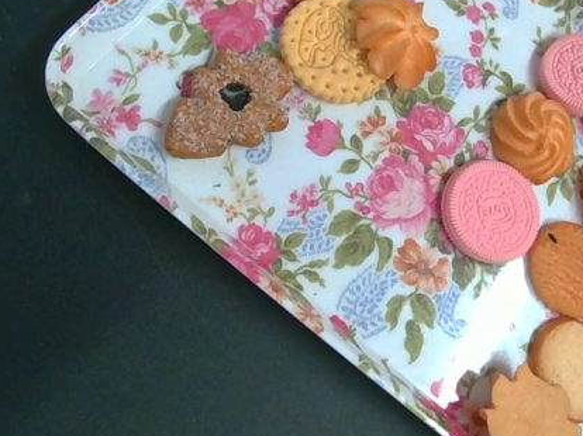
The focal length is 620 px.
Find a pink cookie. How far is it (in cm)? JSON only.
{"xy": [492, 206], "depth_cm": 25.9}
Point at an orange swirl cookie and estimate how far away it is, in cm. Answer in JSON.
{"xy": [533, 123], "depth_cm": 26.8}
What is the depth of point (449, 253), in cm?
25.6
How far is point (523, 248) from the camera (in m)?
0.259
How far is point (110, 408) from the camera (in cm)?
20.8
